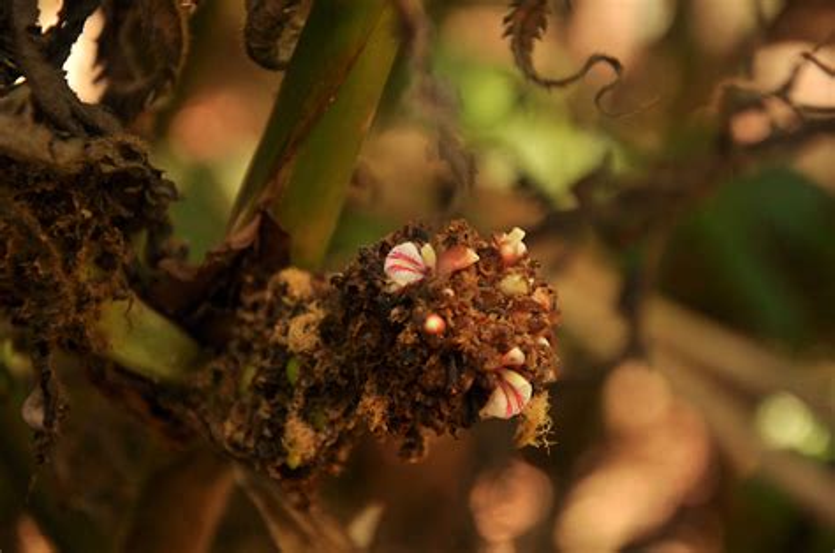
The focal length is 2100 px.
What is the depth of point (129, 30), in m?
0.588
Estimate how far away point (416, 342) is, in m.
0.479
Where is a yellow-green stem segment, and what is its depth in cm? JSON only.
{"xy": [147, 342], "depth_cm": 55.5}
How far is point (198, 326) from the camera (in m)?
0.573
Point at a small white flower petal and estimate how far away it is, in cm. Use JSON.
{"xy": [508, 397], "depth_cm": 47.7}
